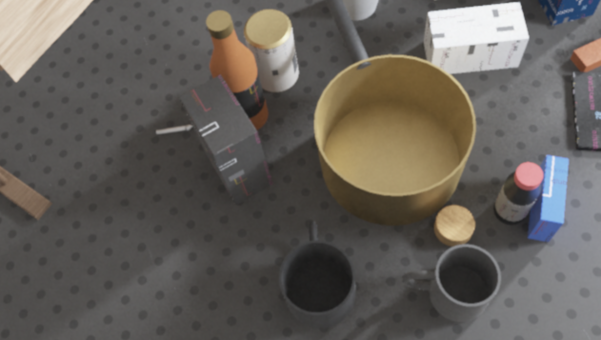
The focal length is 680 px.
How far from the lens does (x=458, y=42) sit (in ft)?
3.082

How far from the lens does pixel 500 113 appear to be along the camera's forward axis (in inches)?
38.19

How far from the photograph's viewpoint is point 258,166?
88.3 cm

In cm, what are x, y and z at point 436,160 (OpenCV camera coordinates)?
(18.9, -1.3, 94.4)

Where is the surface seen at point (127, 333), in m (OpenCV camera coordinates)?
(-0.227, 0.214, 0.883)

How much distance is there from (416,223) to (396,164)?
0.089m

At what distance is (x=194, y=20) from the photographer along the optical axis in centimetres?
108.4

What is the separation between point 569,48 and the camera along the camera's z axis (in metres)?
1.005

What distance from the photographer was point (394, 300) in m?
0.873

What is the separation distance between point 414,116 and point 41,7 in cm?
52.8

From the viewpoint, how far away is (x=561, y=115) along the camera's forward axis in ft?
3.153

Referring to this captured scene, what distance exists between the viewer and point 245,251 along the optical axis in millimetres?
916

